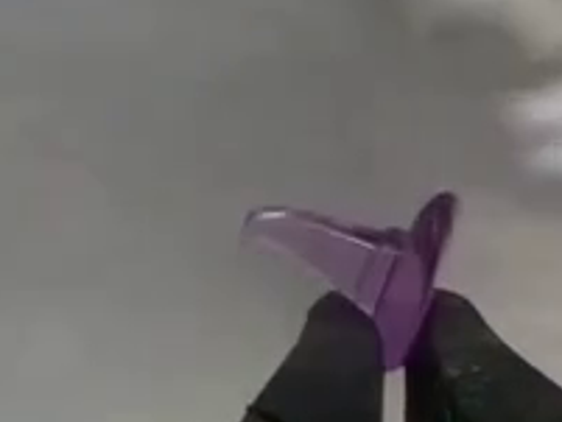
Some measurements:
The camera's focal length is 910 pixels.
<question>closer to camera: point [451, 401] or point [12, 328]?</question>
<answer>point [451, 401]</answer>
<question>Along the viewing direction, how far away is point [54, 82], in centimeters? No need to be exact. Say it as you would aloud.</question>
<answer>ten centimetres</answer>
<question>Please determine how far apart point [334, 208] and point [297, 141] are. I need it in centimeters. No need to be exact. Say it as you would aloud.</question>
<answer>one centimetre</answer>
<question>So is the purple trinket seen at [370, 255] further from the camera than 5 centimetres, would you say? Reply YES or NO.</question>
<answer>YES</answer>
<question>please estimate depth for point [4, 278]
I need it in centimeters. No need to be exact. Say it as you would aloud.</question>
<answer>eleven centimetres</answer>
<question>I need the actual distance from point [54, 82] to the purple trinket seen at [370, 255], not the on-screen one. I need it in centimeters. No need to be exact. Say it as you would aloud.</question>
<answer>four centimetres</answer>
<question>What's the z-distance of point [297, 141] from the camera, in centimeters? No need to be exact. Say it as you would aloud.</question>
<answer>ten centimetres</answer>
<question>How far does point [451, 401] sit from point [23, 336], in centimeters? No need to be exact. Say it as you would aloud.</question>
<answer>six centimetres</answer>
